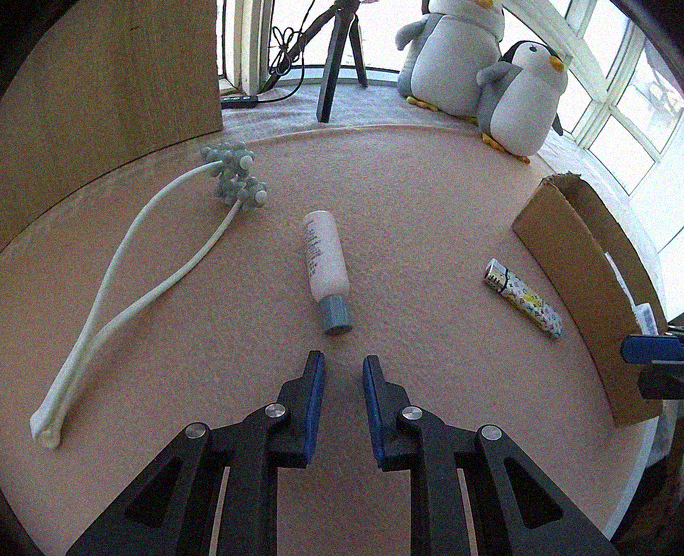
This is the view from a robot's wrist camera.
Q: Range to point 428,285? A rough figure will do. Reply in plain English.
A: The distance from the camera to point 428,285 is 16 centimetres.
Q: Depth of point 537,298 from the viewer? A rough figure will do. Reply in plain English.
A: Point 537,298 lies at roughly 16 centimetres from the camera.
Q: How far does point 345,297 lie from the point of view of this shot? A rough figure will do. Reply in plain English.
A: In this image, the depth of point 345,297 is roughly 13 centimetres.
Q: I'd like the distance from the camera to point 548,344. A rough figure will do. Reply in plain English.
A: Relative to the camera, point 548,344 sits at a depth of 16 centimetres.
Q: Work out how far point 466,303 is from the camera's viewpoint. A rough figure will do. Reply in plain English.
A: From where the picture was taken, point 466,303 is about 16 centimetres away.
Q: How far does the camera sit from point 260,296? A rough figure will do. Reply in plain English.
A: The range from the camera to point 260,296 is 14 centimetres.
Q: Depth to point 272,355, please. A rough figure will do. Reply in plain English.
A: Point 272,355 appears at a camera distance of 13 centimetres.
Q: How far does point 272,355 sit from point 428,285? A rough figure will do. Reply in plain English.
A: As the crow flies, point 428,285 to point 272,355 is 10 centimetres.
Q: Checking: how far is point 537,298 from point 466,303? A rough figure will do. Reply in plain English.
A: The distance from point 537,298 to point 466,303 is 7 centimetres.
